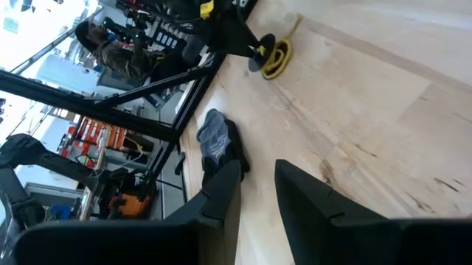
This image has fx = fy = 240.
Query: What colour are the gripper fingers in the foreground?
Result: The gripper fingers are black.
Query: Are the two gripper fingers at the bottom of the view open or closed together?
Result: Open, with a gap between them
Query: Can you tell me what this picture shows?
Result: A tilted view past dark gripper fingers shows a light wooden surface with a dark grey and black item and a yellow-and-black object on it, beside a cluttered workspace with black frames and robotic equipment.
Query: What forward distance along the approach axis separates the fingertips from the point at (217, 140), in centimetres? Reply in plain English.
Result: 31.9 cm in the pointing direction.
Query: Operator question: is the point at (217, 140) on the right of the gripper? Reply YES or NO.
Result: NO
